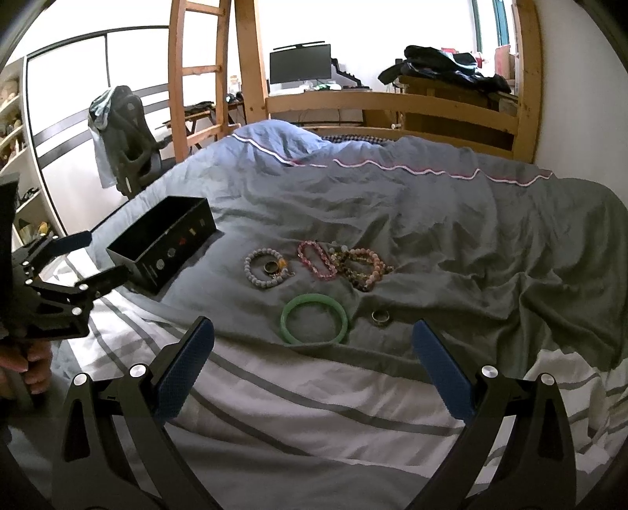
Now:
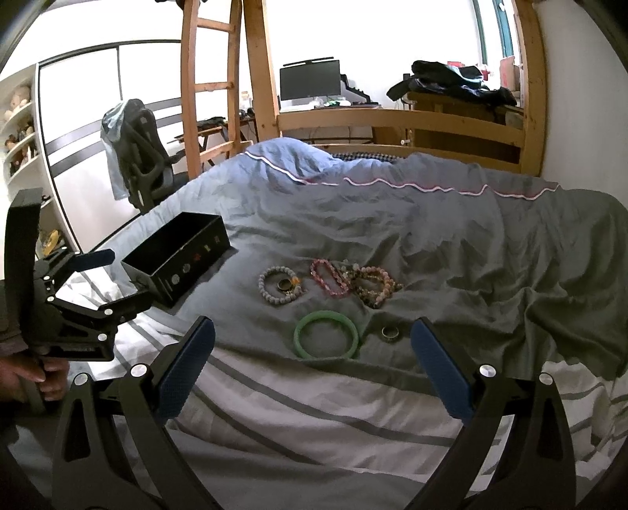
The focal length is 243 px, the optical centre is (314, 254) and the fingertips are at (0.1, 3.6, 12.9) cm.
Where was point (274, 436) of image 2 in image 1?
[261, 426]
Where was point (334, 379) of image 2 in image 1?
[322, 365]
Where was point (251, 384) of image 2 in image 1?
[237, 371]
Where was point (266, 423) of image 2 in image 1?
[253, 413]
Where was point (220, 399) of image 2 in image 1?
[205, 389]
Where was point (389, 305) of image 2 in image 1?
[379, 287]
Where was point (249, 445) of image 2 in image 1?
[235, 435]
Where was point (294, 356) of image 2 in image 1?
[280, 341]
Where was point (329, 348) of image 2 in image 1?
[317, 332]
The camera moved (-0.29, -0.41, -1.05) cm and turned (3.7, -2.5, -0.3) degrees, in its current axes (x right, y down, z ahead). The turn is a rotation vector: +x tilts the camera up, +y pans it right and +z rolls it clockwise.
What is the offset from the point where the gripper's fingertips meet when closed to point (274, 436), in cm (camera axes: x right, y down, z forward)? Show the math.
Match in image 1: (261, 426)
Lens distortion: too large to triangulate
Depth by eye ≈ 15.7 cm
Right of the camera ≈ -3.3 cm
Down from the camera ≈ 15.1 cm
From the fingertips = (right, down, depth) - fingertips = (-3.3, 15.1, 15.7) - (0.1, 3.6, 12.9) = (-3.4, 11.5, 2.8) cm
Between the fingers? no
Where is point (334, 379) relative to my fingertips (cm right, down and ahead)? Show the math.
Match in image 1: (322, 365)
Lens distortion: too large to triangulate
Depth by eye ≈ 20.9 cm
Right of the camera ≈ 1.9 cm
Down from the camera ≈ 12.0 cm
From the fingertips = (right, down, depth) - fingertips = (1.9, 12.0, 20.9) - (0.1, 3.6, 12.9) = (1.8, 8.4, 8.0) cm
Between the fingers? no
